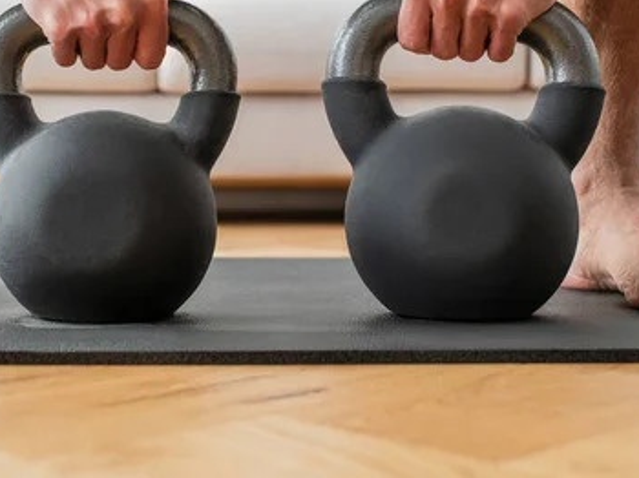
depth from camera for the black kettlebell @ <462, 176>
~5.0 ft
